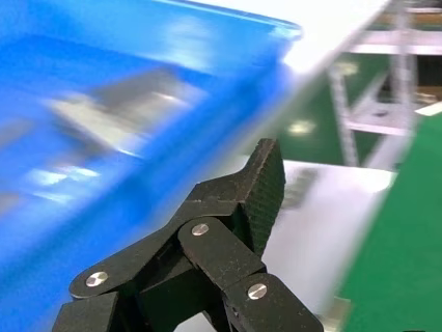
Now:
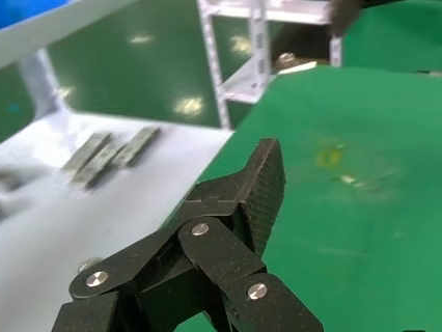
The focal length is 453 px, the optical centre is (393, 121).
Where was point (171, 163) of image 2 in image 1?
[331, 205]
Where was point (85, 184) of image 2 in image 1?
hidden
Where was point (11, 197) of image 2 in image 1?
hidden
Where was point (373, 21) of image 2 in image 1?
out of view
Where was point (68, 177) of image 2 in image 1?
hidden
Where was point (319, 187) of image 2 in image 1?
out of view
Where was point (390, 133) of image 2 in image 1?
out of view
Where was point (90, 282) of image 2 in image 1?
on the gripper
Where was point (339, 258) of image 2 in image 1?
out of view
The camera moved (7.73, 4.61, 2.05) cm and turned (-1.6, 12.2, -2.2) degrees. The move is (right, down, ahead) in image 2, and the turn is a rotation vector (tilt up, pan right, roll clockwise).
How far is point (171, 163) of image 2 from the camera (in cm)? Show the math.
Match in image 1: (331, 205)
Lens distortion: small
Corrected for the turn = (331, 205) rotated by (1.6, -12.2, 2.2) degrees = (226, 192)
Parallax in x = 226 − 171 = 55 px
Pixels from centre = 226 − 393 = -167 px
Depth = (focal length × move right − pixels from centre × move ahead) ÷ parallax = (453 × 7.73 − (-167) × 2.05) ÷ 55 = (3501.69 − (-342.35)) ÷ 55 = 3844.04 ÷ 55 = 69.9 cm
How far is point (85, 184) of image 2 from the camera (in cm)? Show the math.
Match in image 1: hidden, so can't triangulate
Depth by eye ≈ 62.6 cm
